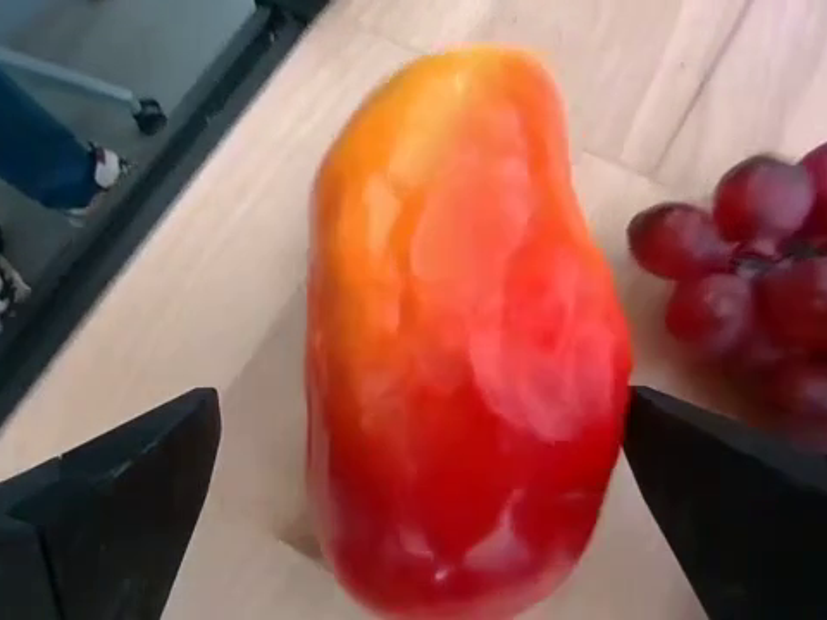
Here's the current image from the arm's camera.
Q: Determine the lateral and vertical displacement of the end effector required to align it with the grapes near x=791, y=295 in the tool frame. Roughly is fine.
A: 3 inches to the right, 1 inch up
Q: How far left or right, up or down, and forward or back must the fingertips move to reach the mango near x=466, y=336? Roughly is fine.
A: 0 inches to the right, 1 inch up, 1 inch back
